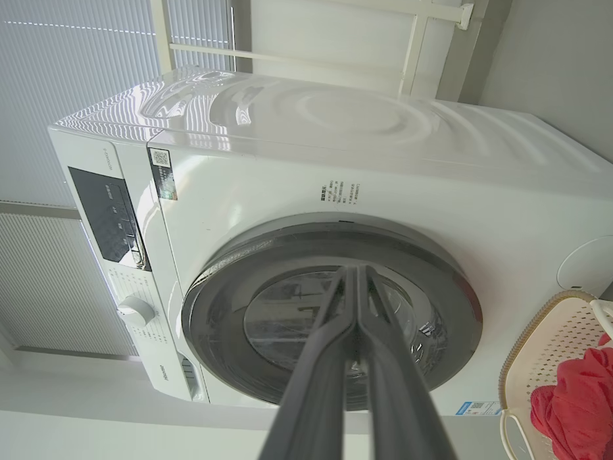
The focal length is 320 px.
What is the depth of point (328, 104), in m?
0.602
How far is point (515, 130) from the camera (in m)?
0.633
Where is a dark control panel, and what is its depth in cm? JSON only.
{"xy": [106, 214], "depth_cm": 42.7}
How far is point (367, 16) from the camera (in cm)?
110.9
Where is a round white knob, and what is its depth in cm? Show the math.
Pixel: (136, 311)
Endpoints: (123, 299), (147, 323)
Span in pixels = √((147 - 123)² + (323 - 299)²) = 34 px
True span ≈ 5.3 cm
Distance from the camera = focal length × true span / span in pixels = 320 × 5.3 / 34 = 49.9 cm
